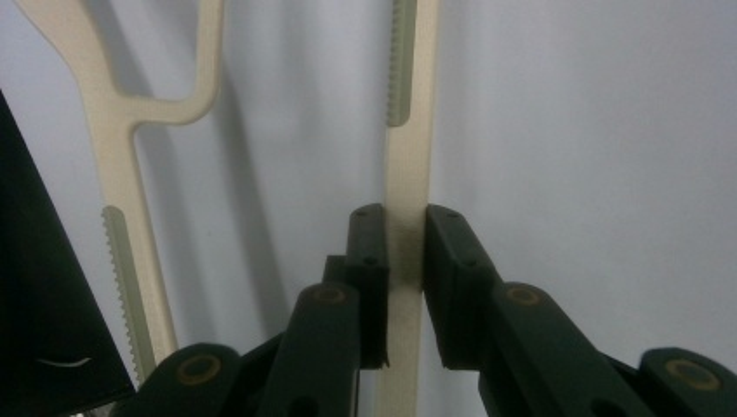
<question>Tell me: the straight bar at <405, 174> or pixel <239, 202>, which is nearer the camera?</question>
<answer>The straight bar at <405, 174></answer>
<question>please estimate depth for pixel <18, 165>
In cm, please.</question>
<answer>About 13.6cm</answer>
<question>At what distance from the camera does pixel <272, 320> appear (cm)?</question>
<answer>About 14.0cm</answer>
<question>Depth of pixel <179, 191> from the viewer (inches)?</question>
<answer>About 5.3in</answer>
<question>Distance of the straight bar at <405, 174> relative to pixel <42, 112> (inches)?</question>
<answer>About 5.2in</answer>
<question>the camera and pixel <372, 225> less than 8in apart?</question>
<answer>Yes</answer>
